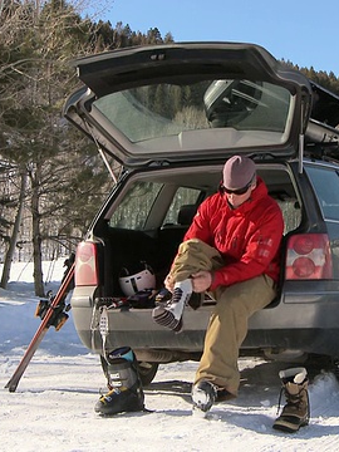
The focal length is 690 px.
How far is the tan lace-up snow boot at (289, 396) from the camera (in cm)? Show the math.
Edges: (298, 366), (290, 433)
True size: about 36.1 cm
Size in pixels = sqrt((298 - 290)^2 + (433 - 366)^2) = 67 px
Distance = focal length * true size / size in pixels = 690 * 36.1 / 67 = 371.8 cm
